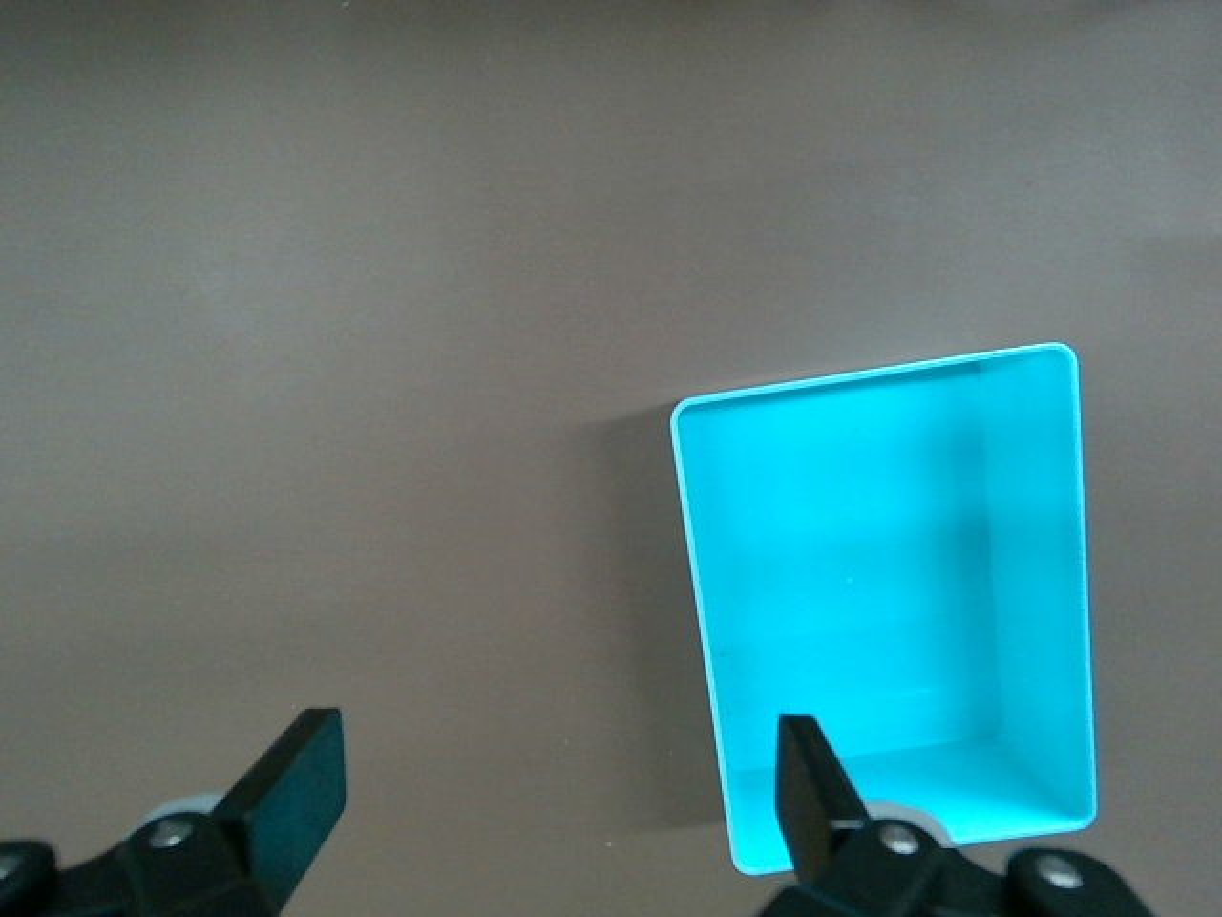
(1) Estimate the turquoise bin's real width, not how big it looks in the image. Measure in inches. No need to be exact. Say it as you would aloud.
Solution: ten inches
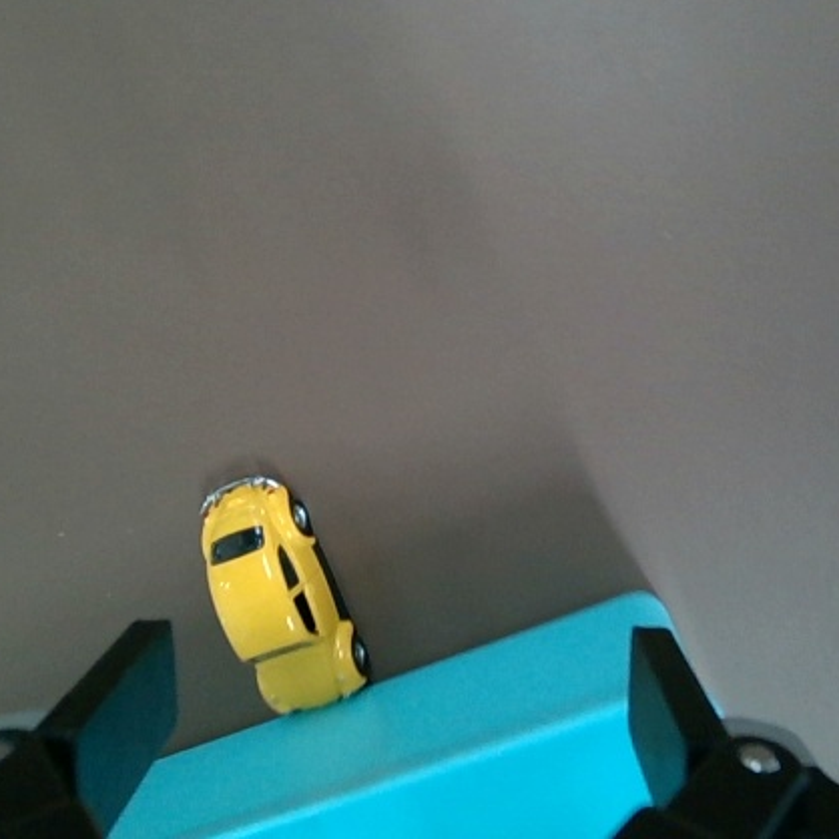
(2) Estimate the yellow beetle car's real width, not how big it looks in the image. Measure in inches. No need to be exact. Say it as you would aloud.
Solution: two inches
